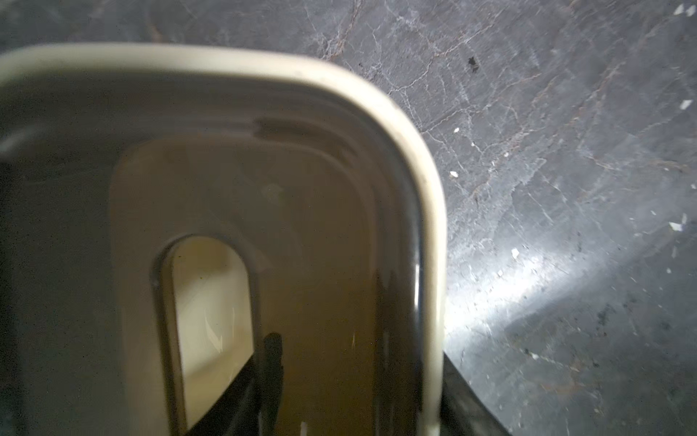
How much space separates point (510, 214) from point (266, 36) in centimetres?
18.7

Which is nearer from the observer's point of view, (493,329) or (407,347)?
(407,347)

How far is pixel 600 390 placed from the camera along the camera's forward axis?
183mm

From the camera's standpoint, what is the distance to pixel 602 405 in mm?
185

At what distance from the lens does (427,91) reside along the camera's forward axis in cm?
15.1

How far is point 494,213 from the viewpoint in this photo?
163mm

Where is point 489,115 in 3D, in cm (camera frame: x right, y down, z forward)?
(8.9, -5.4, 15.3)

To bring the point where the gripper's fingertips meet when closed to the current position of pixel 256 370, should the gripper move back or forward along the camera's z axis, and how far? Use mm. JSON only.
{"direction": "back", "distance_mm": 25}

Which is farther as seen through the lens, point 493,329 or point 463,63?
point 493,329

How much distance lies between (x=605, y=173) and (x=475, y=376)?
0.518 ft

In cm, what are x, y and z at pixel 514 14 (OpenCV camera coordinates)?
(9.9, -10.7, 14.5)

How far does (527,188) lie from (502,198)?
0.017m

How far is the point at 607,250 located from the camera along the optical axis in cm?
16.7

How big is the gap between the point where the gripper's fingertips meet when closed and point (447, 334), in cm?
11.4

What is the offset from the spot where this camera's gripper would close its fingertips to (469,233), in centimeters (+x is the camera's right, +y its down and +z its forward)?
(8.2, -3.5, 7.0)

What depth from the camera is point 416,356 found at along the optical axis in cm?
8.6

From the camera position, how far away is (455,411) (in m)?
0.061

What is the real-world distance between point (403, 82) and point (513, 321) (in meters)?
0.173

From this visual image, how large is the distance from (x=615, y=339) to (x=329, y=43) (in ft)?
0.907

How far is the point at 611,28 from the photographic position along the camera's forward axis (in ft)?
0.479

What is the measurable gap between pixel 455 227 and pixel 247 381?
0.469 feet

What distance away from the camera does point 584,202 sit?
16.2cm

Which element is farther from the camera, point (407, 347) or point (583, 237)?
point (583, 237)

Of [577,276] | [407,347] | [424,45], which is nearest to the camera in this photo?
[407,347]

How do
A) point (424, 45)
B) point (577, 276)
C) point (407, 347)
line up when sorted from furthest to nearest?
point (577, 276)
point (424, 45)
point (407, 347)

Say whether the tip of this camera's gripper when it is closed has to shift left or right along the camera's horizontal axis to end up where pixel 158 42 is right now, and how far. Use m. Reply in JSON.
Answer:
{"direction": "left", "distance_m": 0.114}

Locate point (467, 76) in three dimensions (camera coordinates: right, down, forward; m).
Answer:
(0.073, -0.075, 0.150)
